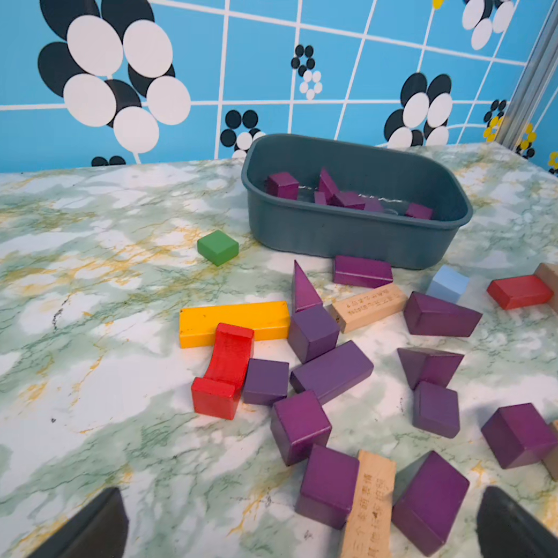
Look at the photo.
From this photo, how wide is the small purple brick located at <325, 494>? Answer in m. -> roughly 0.030 m
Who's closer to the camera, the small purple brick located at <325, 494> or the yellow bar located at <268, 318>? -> The small purple brick, I think.
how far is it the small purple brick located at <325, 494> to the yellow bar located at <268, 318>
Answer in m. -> 0.142 m or so.
